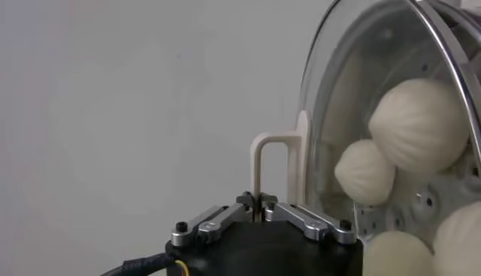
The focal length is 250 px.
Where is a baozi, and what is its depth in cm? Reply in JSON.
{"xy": [364, 172], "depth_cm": 26.5}
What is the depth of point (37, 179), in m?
0.54
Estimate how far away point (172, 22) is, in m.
0.48
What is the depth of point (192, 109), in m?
0.51
